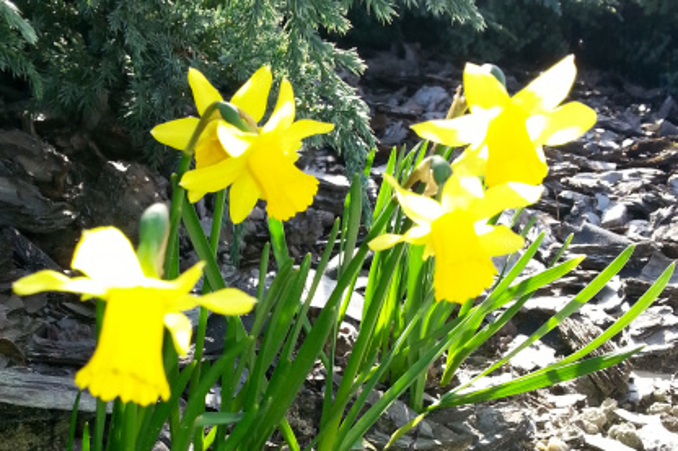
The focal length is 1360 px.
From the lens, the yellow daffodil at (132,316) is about 34.9 centimeters away.
